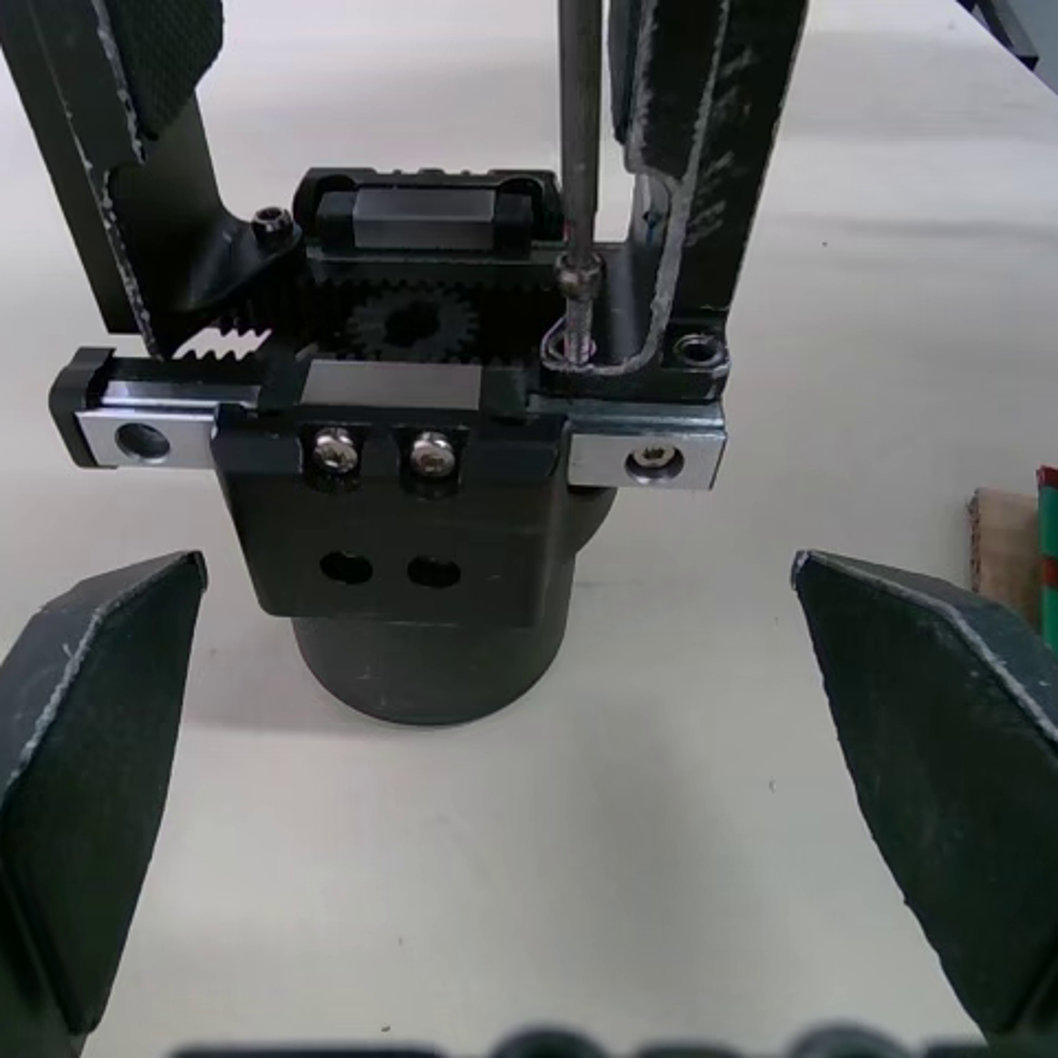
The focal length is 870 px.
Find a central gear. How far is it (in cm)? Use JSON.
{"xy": [426, 325], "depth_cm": 10.2}
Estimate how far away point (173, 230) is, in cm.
9.3
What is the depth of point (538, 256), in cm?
10.2
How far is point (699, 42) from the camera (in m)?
0.062
